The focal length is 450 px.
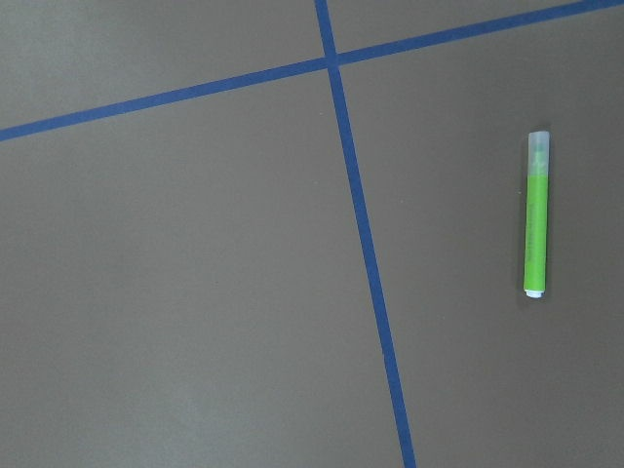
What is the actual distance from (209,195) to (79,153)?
12.4cm

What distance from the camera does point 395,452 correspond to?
387 millimetres

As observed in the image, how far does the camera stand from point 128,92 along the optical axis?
0.401 meters

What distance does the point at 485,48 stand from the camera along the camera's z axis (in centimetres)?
37.8

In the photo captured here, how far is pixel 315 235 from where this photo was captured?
390mm

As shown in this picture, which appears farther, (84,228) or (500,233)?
(84,228)

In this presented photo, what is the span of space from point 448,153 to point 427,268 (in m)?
0.099

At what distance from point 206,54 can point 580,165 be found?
33.0 centimetres

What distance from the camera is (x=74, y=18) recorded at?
40.4cm

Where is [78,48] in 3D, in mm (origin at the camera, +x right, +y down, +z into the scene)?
(-209, -168, 404)

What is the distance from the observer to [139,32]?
15.72 inches

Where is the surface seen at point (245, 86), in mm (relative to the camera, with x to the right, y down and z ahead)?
(-58, -130, 393)

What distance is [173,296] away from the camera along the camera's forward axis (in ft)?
1.312

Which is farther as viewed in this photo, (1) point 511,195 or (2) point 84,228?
(2) point 84,228

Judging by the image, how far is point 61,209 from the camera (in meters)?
0.406

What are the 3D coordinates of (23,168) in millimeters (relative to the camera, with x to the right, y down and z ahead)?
(-261, -61, 408)

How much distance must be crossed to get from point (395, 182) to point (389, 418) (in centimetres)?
20.2

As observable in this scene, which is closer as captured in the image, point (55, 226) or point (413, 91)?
point (413, 91)

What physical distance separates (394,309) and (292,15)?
26.8cm

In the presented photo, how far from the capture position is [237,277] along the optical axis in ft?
1.297

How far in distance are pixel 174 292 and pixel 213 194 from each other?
0.304ft
